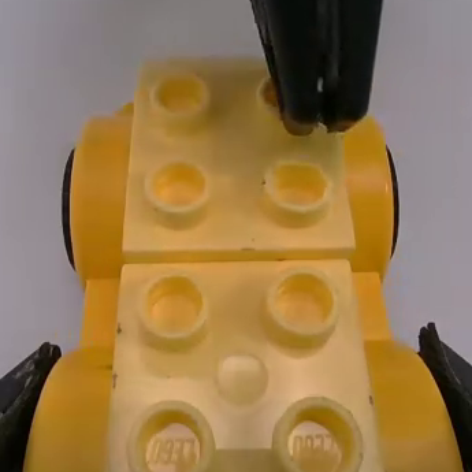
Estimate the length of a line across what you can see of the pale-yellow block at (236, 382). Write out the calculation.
True span ~ 3.3 cm
Opposite edges: (112, 382), (368, 382)
Apparent span = 368 - 112 = 256 px
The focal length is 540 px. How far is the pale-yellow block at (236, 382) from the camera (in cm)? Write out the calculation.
Distance = focal length * true span / apparent span = 540 * 3.3 / 256 = 7.0 cm
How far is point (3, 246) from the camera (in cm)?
12.0
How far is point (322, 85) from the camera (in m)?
0.07
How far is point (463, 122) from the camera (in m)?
0.14
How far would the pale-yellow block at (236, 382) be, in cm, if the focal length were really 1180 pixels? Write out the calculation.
Distance = focal length * true span / apparent span = 1180 * 3.3 / 256 = 15.2 cm
